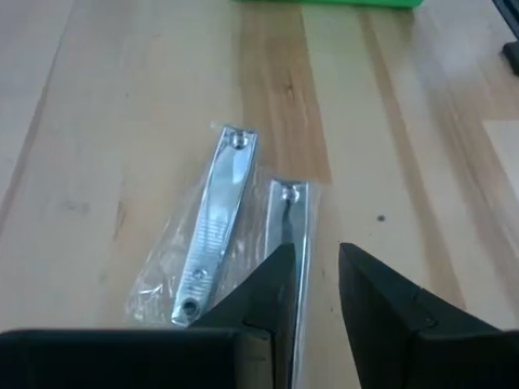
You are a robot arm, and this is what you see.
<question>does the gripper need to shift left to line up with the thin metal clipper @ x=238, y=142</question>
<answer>yep</answer>
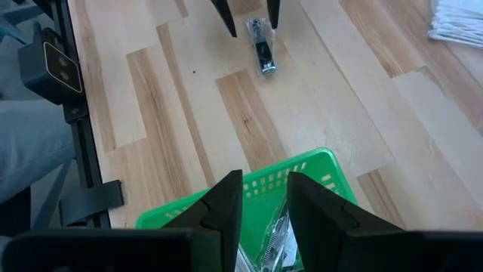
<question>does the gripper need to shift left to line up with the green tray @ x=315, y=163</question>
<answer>nope</answer>
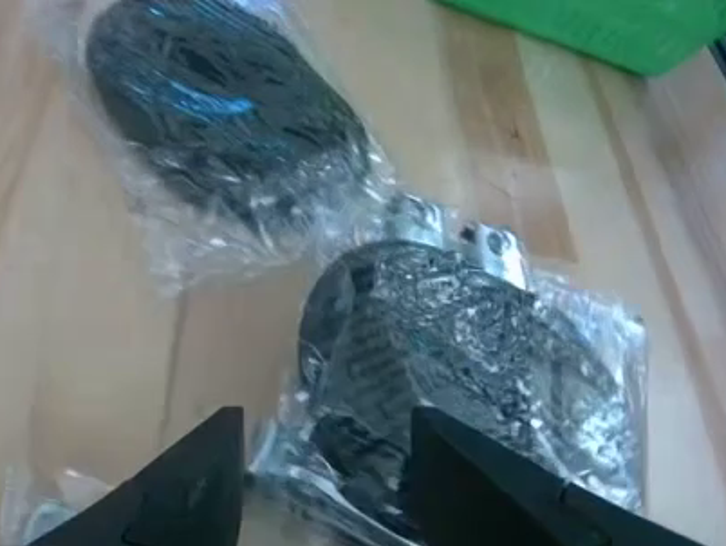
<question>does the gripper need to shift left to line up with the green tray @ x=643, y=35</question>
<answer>nope</answer>
